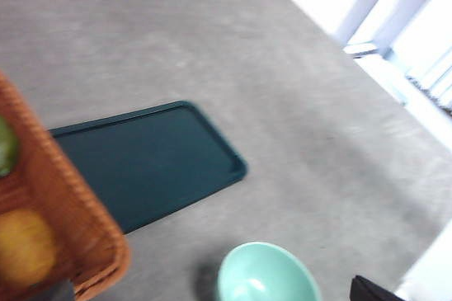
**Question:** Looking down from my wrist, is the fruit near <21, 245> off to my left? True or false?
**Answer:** true

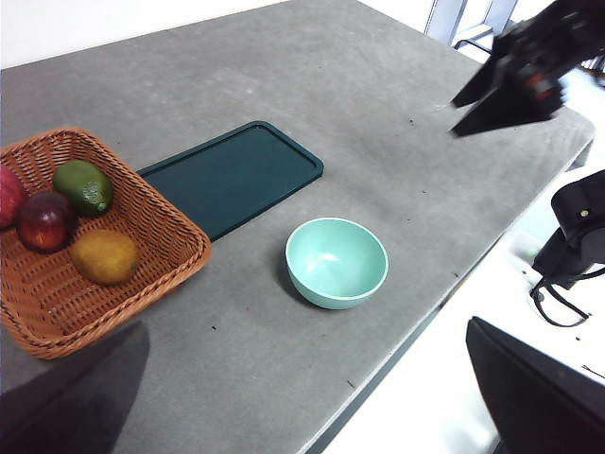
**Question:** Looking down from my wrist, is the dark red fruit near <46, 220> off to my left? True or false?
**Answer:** true

